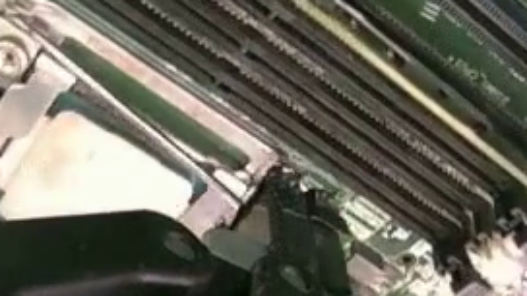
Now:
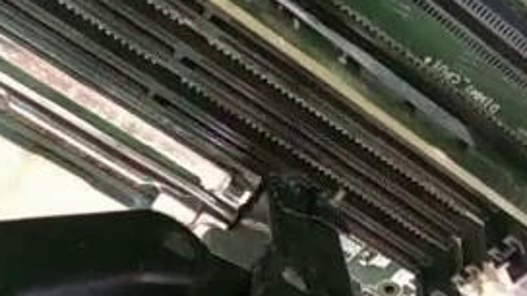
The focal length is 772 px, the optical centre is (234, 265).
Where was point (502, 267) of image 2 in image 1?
[509, 236]
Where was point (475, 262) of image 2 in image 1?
[486, 231]
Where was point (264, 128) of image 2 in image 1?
[309, 115]
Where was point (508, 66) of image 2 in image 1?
[520, 64]
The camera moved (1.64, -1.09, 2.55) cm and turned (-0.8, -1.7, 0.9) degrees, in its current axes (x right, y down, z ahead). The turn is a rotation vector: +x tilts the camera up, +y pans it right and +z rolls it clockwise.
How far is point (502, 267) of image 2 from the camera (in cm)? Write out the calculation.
In image 1: (509, 236)
Lens distortion: small
Without the rotation = (509, 236) rotated by (0.8, 1.7, -0.9) degrees = (535, 220)
Disparity in y = 220 - 267 = -47 px
Pixels from centre = 220 - 265 = -45 px
Depth = (focal length × move down - pixels from centre × move ahead) / disparity = (772 × (-1.09) - (-45) × 2.55) / (-47) = (-841.48 - (-114.75)) / (-47) = -726.73 / (-47) = 15.5 cm
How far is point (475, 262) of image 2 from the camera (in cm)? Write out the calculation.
In image 1: (486, 231)
Lens distortion: small
Without the rotation = (486, 231) rotated by (0.8, 1.7, -0.9) degrees = (511, 216)
Disparity in y = 216 - 262 = -46 px
Pixels from centre = 216 - 265 = -49 px
Depth = (focal length × move down - pixels from centre × move ahead) / disparity = (772 × (-1.09) - (-49) × 2.55) / (-46) = (-841.48 - (-124.95)) / (-46) = -716.53 / (-46) = 15.6 cm
